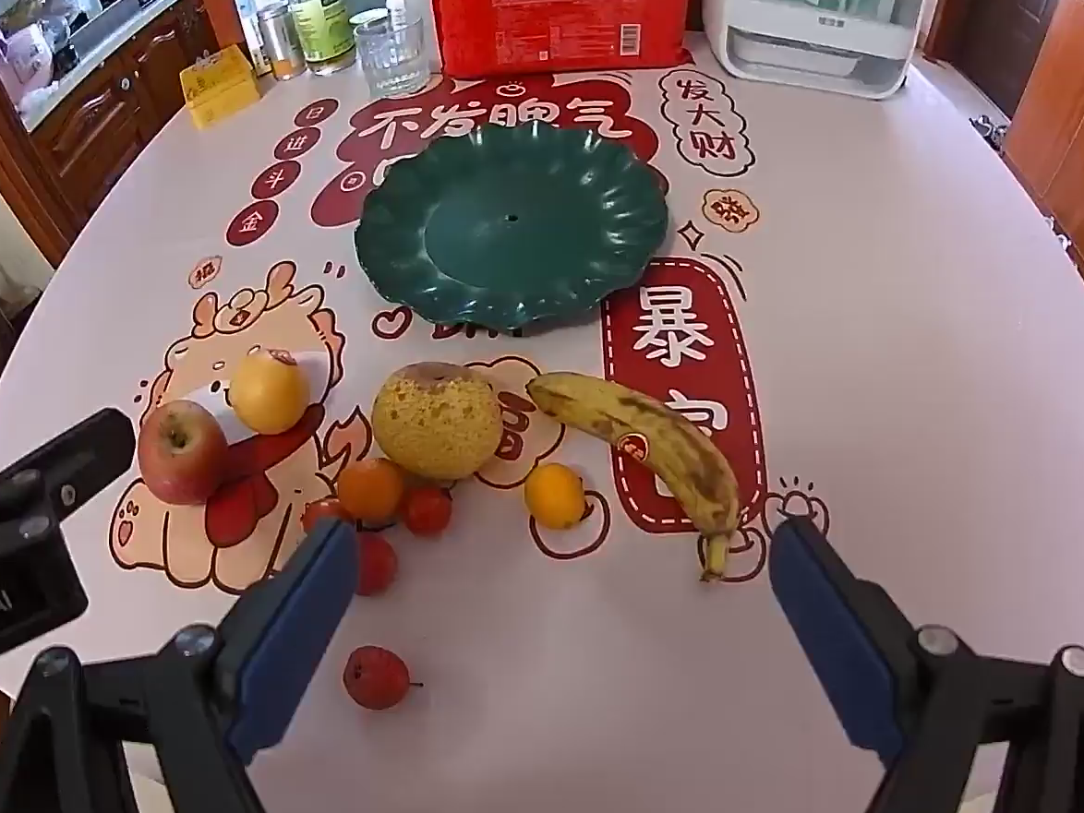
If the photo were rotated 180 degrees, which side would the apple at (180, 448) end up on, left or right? Right
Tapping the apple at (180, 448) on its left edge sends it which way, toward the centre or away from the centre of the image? Toward the centre
